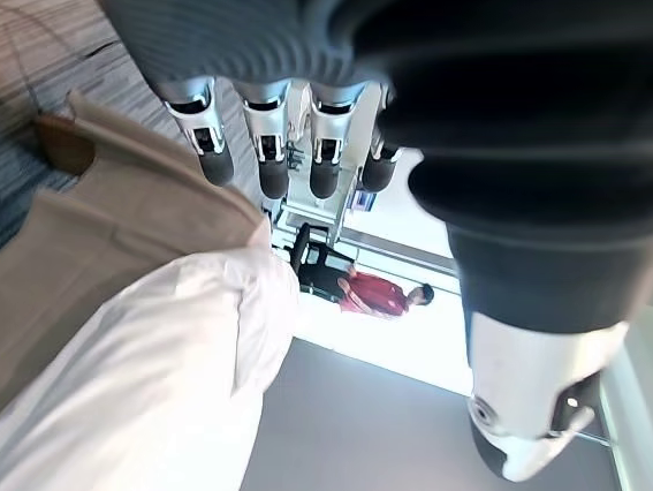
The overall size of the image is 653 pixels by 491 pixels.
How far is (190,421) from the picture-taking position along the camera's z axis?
43.3 centimetres

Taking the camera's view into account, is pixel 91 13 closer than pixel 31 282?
No

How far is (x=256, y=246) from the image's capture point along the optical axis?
63.4cm

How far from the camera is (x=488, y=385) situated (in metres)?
0.092

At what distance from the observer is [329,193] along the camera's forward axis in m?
0.177

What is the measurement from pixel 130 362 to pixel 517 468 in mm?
416

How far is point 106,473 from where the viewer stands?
34.1cm

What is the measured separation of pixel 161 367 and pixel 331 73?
0.439 metres

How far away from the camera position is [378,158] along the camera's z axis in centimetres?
15.2

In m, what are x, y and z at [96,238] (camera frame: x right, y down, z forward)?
(-0.345, -0.011, 0.538)

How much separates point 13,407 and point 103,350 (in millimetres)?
93

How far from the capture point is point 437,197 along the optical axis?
0.222 feet

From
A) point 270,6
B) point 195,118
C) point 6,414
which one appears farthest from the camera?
point 6,414

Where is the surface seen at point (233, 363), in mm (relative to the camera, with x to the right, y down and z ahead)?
(-140, 177, 527)

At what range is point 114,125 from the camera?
0.684m

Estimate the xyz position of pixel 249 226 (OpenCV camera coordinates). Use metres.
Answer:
(-0.140, -0.034, 0.650)

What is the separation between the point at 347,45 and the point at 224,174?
112 millimetres

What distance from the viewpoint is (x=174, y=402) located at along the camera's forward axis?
41.7cm

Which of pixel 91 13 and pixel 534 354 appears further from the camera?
pixel 91 13

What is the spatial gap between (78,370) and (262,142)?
1.262ft

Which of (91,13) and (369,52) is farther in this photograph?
(91,13)

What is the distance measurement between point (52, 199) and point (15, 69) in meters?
0.291

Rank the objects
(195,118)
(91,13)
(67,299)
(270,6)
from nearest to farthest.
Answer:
(270,6) → (195,118) → (67,299) → (91,13)
